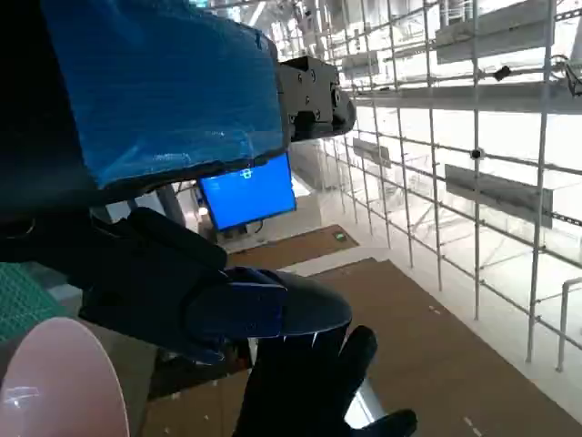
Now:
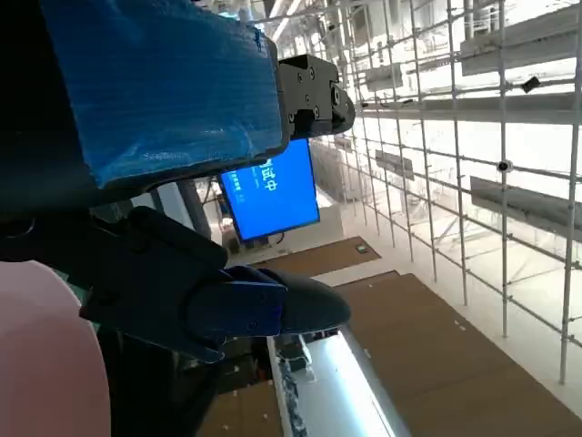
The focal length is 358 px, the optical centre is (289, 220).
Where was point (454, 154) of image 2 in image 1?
[429, 142]
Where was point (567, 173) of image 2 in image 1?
[536, 160]
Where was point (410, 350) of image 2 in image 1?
[387, 335]
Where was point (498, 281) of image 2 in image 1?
[471, 266]
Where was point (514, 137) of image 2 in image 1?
[486, 125]
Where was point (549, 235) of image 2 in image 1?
[519, 220]
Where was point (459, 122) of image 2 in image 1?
[434, 110]
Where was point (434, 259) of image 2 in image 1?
[410, 245]
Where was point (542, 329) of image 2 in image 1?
[511, 311]
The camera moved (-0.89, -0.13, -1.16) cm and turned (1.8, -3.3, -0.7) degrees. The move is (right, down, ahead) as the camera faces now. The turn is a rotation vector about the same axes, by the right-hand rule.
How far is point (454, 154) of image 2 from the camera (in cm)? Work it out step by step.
Match in image 1: (429, 142)
Lens distortion: small
With the camera's turn undone = (429, 142) rotated by (-1.8, 3.3, 0.7) degrees = (453, 154)
Parallax in x = 453 − 454 = -1 px, too small to triangulate
Estimated depth ≈ 334.2 cm
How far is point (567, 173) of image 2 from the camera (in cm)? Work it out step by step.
Match in image 1: (536, 160)
Lens distortion: small
With the camera's turn undone = (536, 160) rotated by (-1.8, 3.3, 0.7) degrees = (567, 172)
Parallax in y = 172 − 173 = -1 px, too small to triangulate
Estimated depth ≈ 227.2 cm
